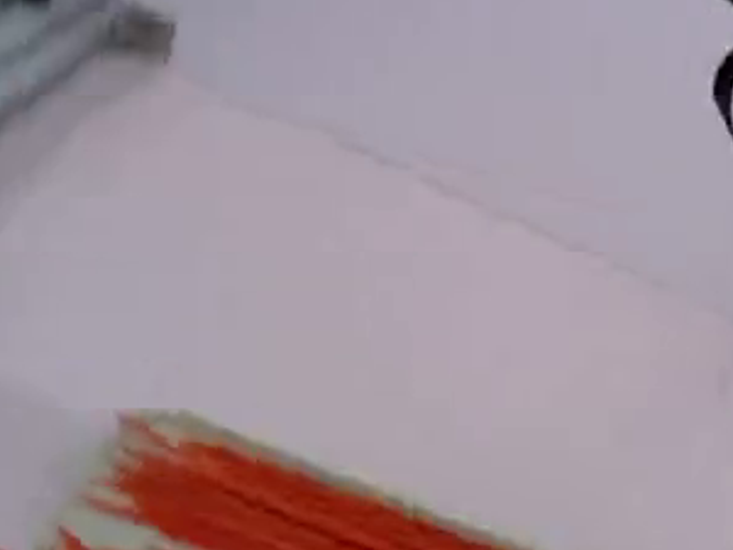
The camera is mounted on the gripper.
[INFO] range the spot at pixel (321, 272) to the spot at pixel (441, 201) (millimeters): 204
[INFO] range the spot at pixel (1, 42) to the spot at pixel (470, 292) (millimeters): 383
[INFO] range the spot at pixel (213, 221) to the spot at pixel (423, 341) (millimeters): 172
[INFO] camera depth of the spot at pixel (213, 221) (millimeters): 708
